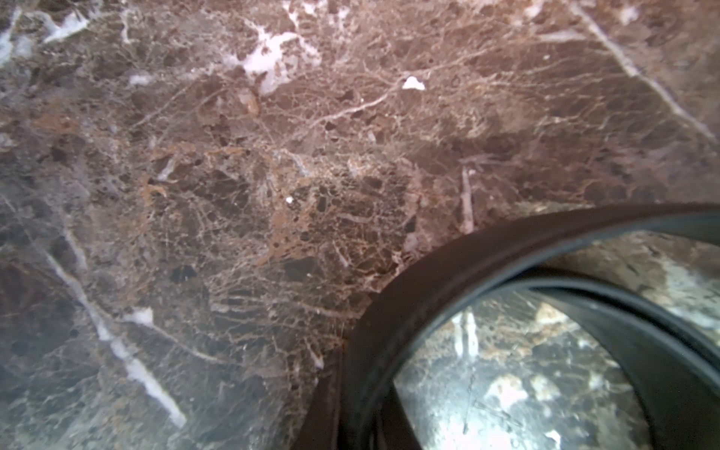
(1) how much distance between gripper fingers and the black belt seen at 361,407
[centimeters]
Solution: 2.5 cm.
